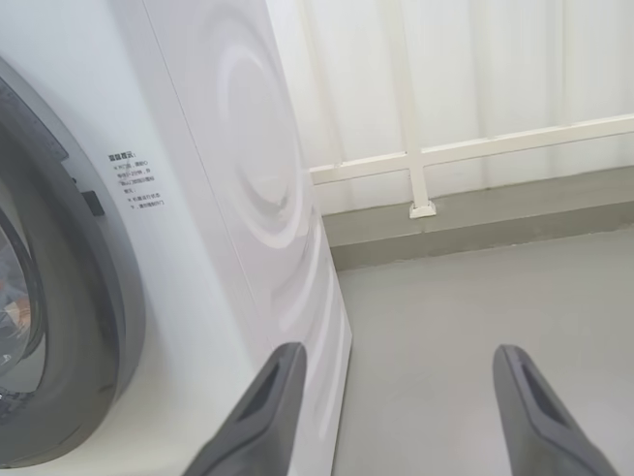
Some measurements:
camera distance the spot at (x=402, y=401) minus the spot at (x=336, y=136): -0.6 meters
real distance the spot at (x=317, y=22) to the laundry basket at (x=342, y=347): can't see any laundry basket
